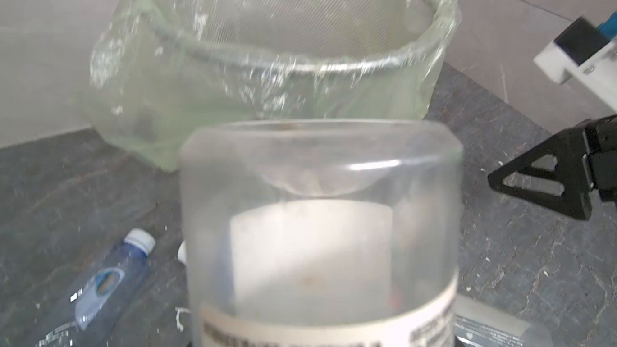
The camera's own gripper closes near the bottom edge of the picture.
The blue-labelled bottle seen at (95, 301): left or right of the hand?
left

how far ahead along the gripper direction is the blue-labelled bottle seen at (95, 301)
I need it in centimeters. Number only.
17.8

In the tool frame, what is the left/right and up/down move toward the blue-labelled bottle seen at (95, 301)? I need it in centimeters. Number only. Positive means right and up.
(-25.5, -19.5)

